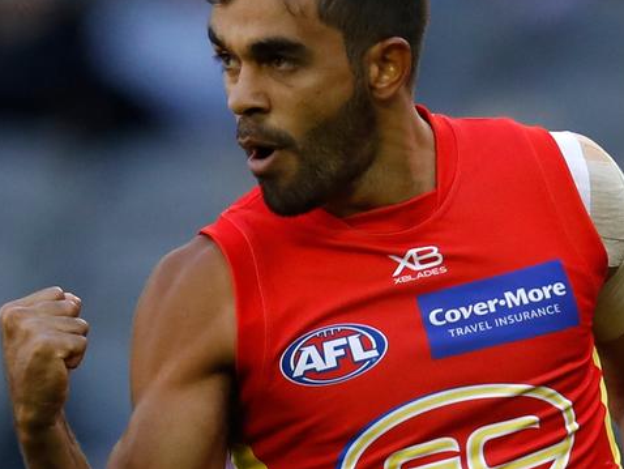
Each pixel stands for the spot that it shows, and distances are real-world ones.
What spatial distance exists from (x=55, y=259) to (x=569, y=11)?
2966 mm

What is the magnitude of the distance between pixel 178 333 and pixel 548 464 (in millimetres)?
913

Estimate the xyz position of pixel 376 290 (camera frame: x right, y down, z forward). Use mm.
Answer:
(142, 124, 7902)

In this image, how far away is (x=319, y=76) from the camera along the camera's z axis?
7811mm

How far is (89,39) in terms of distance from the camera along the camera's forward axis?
17650mm

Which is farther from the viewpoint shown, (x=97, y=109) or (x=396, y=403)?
(x=97, y=109)

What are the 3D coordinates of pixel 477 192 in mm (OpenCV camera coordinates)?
(380, -96, 8254)

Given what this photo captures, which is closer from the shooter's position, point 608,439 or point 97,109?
point 608,439

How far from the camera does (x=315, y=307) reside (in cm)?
782

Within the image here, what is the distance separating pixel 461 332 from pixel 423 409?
233 millimetres

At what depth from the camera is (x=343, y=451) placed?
7775 millimetres

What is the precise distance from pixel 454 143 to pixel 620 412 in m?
1.04

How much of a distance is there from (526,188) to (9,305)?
5.32ft

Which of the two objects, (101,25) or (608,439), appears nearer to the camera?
(608,439)

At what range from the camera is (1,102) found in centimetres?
1802

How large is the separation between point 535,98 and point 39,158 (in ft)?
8.44

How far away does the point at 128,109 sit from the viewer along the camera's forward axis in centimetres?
1818

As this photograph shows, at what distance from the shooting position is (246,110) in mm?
7685

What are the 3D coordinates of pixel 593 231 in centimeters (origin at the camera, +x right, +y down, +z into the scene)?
(65, -1, 824)

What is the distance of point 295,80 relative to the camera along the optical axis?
775 cm

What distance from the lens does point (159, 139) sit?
18149mm
